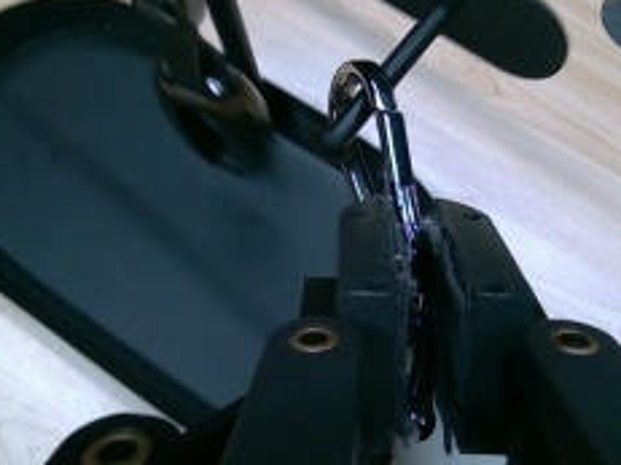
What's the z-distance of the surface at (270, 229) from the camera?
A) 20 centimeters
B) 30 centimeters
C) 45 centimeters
B

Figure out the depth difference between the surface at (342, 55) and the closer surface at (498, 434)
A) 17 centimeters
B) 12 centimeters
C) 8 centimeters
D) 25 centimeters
D

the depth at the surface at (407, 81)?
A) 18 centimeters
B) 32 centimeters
B

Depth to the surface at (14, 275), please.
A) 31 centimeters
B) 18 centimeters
A

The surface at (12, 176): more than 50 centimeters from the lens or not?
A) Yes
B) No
B

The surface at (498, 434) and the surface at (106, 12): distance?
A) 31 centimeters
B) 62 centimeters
A

